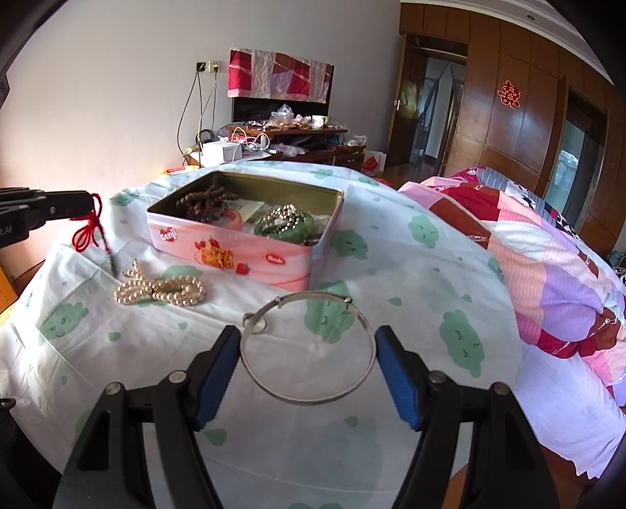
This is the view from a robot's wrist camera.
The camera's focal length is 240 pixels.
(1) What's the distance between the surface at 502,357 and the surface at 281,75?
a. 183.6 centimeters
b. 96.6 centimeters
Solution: a
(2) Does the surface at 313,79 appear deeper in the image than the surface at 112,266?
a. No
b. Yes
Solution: b
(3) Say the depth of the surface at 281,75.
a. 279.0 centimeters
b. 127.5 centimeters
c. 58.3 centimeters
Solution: b
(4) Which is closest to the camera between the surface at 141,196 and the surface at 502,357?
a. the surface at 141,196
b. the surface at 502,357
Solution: b
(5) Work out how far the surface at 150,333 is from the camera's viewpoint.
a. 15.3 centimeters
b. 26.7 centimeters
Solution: a
